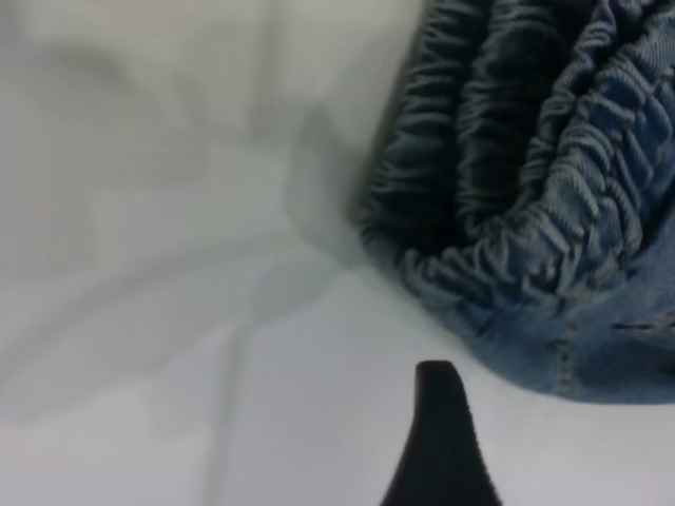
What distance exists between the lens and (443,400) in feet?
0.361

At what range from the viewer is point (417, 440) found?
9.8cm

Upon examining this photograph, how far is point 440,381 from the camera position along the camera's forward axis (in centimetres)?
11.8

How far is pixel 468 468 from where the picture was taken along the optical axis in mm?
90

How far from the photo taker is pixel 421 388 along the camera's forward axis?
0.377 feet

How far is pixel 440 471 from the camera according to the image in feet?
0.292

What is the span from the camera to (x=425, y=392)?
11.3 centimetres
